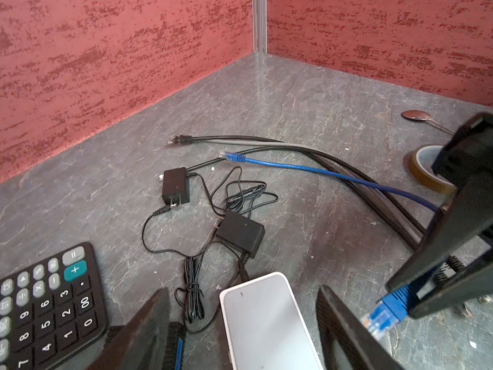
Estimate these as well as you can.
**Question:** Compared to the tape roll, which way vertically is the black adapter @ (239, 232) in the image, down or up?
**Answer:** down

**Question:** In comparison with the black adapter, is the tape roll positioned left or right in the photo?
**Answer:** right

**Question:** Is 30 cm forward too short, in the sense that the gripper's fingertips would stop short of the black adapter?
**Answer:** no

